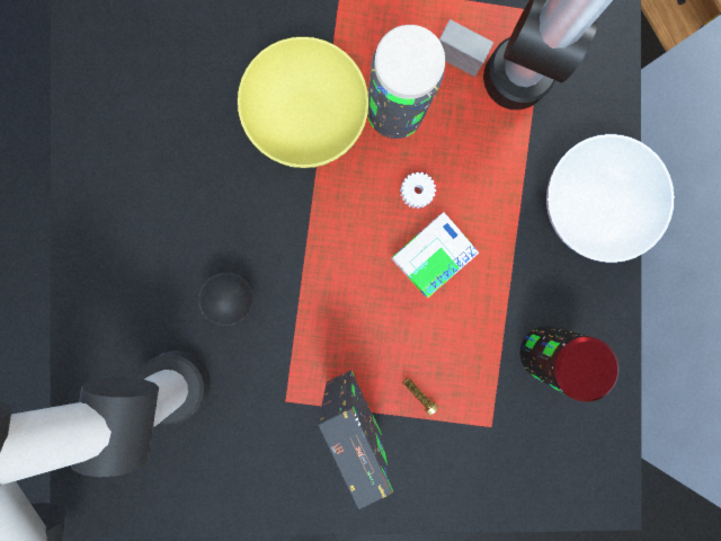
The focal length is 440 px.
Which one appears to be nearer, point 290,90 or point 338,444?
point 338,444

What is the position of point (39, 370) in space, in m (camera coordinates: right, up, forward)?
(-0.946, -0.294, 1.312)

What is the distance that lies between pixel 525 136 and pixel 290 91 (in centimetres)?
32.6

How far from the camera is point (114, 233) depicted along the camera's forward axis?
59.5 cm

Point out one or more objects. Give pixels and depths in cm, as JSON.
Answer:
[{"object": "can", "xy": [570, 362], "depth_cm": 50.0}, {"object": "jar", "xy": [403, 80], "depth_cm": 45.6}, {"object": "bowl", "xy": [303, 102], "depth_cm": 59.8}, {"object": "box", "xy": [435, 255], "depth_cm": 57.9}]

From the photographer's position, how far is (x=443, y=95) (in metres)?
0.608

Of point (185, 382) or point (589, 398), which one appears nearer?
point (589, 398)

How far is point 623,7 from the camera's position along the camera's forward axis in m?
0.615

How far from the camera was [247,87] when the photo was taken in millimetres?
559

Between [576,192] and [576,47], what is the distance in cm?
19.5

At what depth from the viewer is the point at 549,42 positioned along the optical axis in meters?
0.479

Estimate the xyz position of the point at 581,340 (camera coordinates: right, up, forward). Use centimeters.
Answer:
(25.0, -7.9, 50.1)

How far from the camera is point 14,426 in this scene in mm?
349

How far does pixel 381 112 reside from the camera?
1.721ft

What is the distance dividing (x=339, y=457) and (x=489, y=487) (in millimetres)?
287

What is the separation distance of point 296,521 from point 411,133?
0.545 meters

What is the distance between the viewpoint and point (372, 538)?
4.386ft

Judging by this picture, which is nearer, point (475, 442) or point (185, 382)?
point (185, 382)
